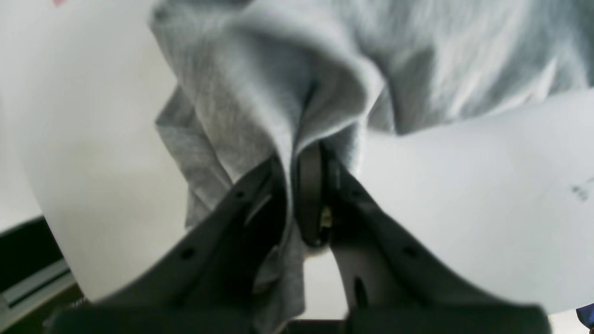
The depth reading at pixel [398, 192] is 18.4 cm.
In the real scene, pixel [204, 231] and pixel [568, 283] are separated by 22.9 cm, point to point.
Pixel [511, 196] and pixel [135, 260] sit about 37.1 cm from each other.
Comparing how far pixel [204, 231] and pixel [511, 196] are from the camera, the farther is pixel [511, 196].
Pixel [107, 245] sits 30.6 cm from the camera.
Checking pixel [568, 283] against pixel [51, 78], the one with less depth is pixel [568, 283].
